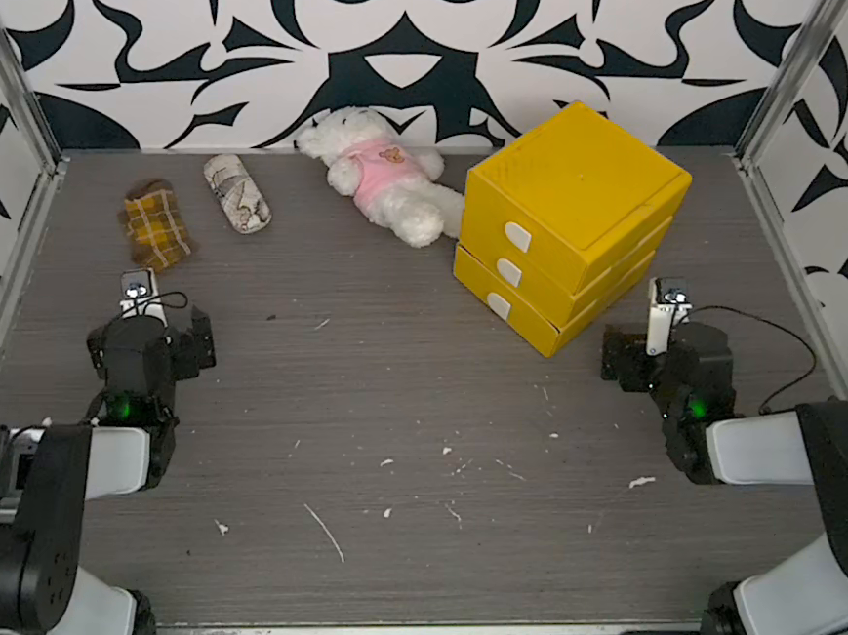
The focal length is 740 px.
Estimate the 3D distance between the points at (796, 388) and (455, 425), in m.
0.383
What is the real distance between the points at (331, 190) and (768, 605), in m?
0.696
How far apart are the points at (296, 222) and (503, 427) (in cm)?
42.6
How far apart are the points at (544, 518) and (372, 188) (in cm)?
48.9
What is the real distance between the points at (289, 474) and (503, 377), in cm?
30.4
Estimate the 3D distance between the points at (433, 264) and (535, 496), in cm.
34.8
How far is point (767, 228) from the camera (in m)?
1.182
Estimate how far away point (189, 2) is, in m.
1.055
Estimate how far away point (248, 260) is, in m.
1.083
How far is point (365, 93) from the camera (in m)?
1.160
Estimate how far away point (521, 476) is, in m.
0.891
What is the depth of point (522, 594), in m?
0.813
